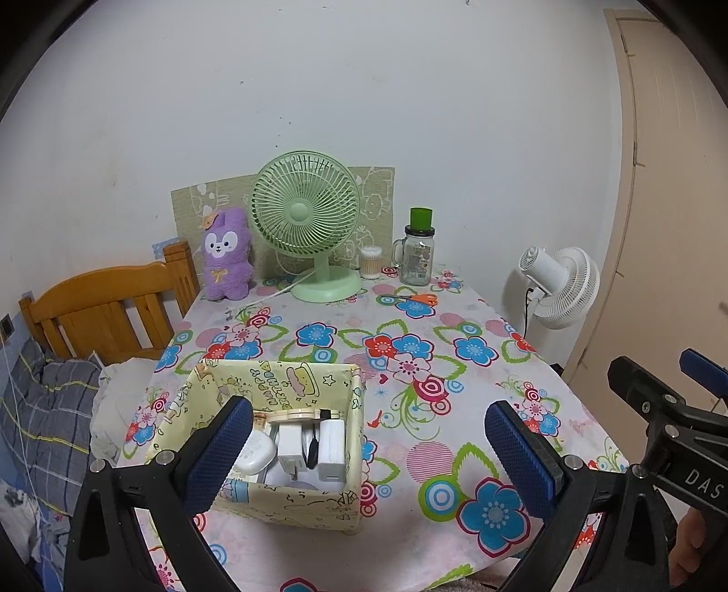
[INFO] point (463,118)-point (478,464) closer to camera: Point (478,464)
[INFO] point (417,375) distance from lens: 41.9 centimetres
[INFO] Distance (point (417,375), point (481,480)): 19.2 centimetres
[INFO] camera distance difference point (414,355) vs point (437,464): 17.2 centimetres
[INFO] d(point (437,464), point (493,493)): 7.8 centimetres
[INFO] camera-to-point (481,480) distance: 26.3 centimetres
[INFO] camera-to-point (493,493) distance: 24.6 centimetres
